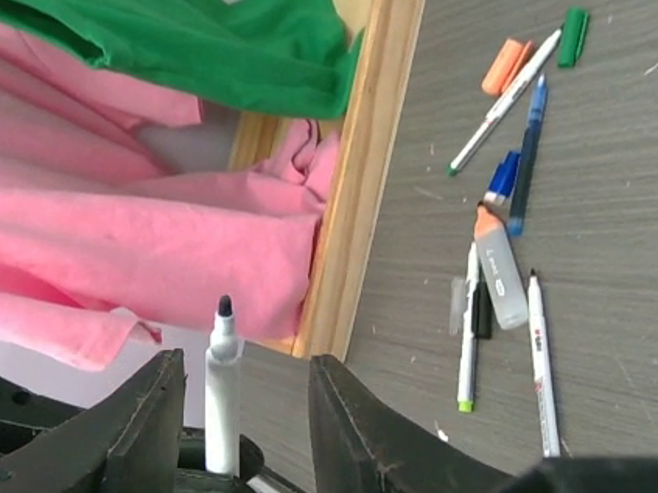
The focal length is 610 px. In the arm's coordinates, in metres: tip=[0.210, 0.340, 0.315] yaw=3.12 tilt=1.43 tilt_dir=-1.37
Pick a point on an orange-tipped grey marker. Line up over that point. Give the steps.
Orange-tipped grey marker: pixel (497, 254)
Where the gripper would land: (245, 366)
Gap right in the image ≈ -0.112 m (as if seen from straight overhead; perspective puts the point's pixel right of the landing spot)
Gap up in the image ≈ 0.164 m
Image right, in the arm's axes = (cos(yaw), sin(yaw)) = (cos(3.12), sin(3.12)) = (-1.000, 0.022)
Image up, in the arm's axes = (-sin(yaw), cos(yaw)) = (-0.022, -1.000)
Move = gap right × image right + gap up × image up = -0.112 × (-1.000, 0.022) + 0.164 × (-0.022, -1.000) = (0.108, -0.166) m
Target = tip + move = (0.210, 0.340) + (0.108, -0.166) = (0.318, 0.174) m
Length of the move = √(0.108² + (-0.166)²) = 0.198 m
Lined up to begin with (within 0.02 m)? 0.198 ≥ 0.02, so no
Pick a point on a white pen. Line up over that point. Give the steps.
White pen: pixel (545, 52)
Where the gripper would land: (245, 366)
Gap right in the image ≈ -0.042 m (as if seen from straight overhead; perspective puts the point's pixel right of the landing spot)
Gap up in the image ≈ 0.300 m
Image right, in the arm's axes = (cos(yaw), sin(yaw)) = (cos(3.12), sin(3.12)) = (-1.000, 0.022)
Image up, in the arm's axes = (-sin(yaw), cos(yaw)) = (-0.022, -1.000)
Move = gap right × image right + gap up × image up = -0.042 × (-1.000, 0.022) + 0.300 × (-0.022, -1.000) = (0.035, -0.301) m
Target = tip + move = (0.210, 0.340) + (0.035, -0.301) = (0.245, 0.039) m
Length of the move = √(0.035² + (-0.301)²) = 0.303 m
Lined up to begin with (within 0.02 m)? 0.303 ≥ 0.02, so no
